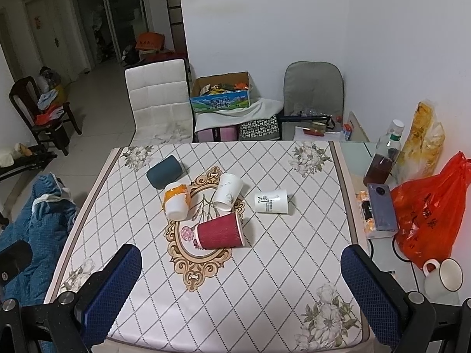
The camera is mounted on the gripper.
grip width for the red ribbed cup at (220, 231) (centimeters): 7.6
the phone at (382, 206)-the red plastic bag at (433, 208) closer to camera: red plastic bag
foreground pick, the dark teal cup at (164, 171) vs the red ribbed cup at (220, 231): red ribbed cup
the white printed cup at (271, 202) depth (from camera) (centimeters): 61.9
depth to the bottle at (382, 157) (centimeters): 62.5
